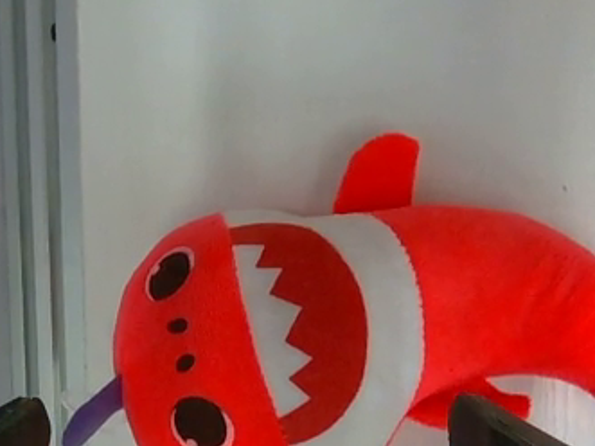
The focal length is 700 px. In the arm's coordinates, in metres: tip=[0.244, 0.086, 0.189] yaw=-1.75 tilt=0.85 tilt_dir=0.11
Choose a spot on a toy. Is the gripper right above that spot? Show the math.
Toy: pixel (281, 340)
Spot straight below the gripper: (330, 367)
Gap right in the image ~ -0.015 m
Gap up in the image ~ 0.009 m
Image right, in the arm's axes = (cos(yaw), sin(yaw)) = (cos(-1.75), sin(-1.75)) = (-0.178, -0.984)
Image up, in the arm's axes = (-sin(yaw), cos(yaw)) = (0.984, -0.178)
Move = gap right * image right + gap up * image up = -0.015 * (-0.178, -0.984) + 0.009 * (0.984, -0.178) = (0.012, 0.013) m
Goal = tip + move = (0.244, 0.086) + (0.012, 0.013) = (0.256, 0.099) m
Distance to move = sqrt(0.012**2 + 0.013**2) = 0.018 m
Lined up (within 0.02 m)? 0.018 < 0.02, so yes
